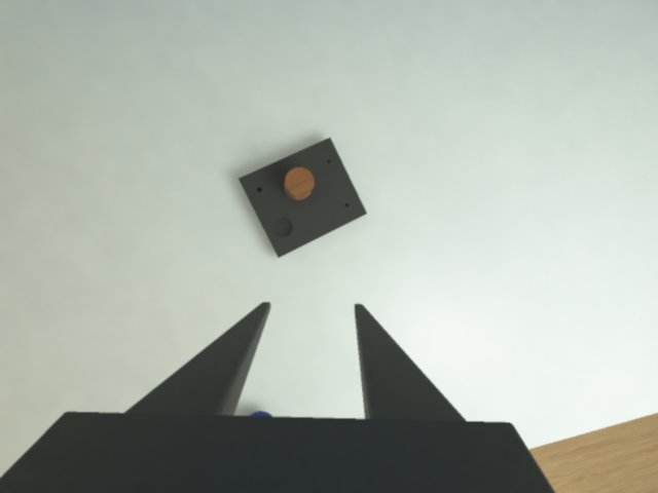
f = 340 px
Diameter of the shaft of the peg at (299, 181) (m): 0.034 metres
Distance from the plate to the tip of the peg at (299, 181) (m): 0.026 metres
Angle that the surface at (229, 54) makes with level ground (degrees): 0°
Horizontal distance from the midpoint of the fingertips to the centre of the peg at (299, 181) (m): 0.109 metres
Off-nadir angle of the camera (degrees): 9°
